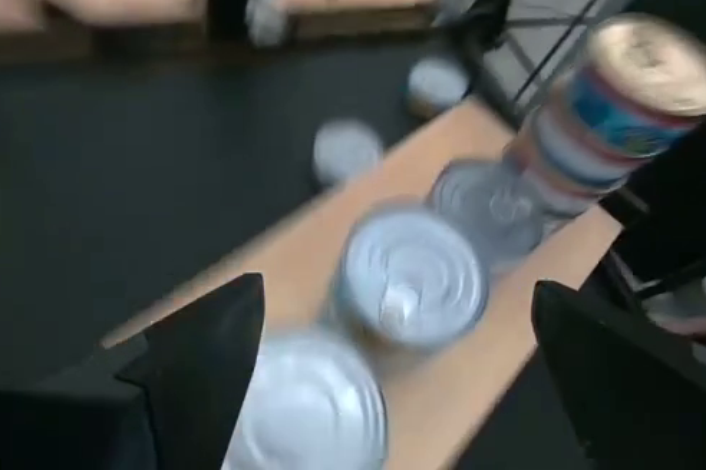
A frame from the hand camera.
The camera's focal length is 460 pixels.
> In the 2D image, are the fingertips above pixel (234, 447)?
yes
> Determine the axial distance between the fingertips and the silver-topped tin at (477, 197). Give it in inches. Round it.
about 9 in
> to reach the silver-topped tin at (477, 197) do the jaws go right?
yes
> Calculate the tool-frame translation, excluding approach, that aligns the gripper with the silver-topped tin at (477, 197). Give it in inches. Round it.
3 in right / 2 in down
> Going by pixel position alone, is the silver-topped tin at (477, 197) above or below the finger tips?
above
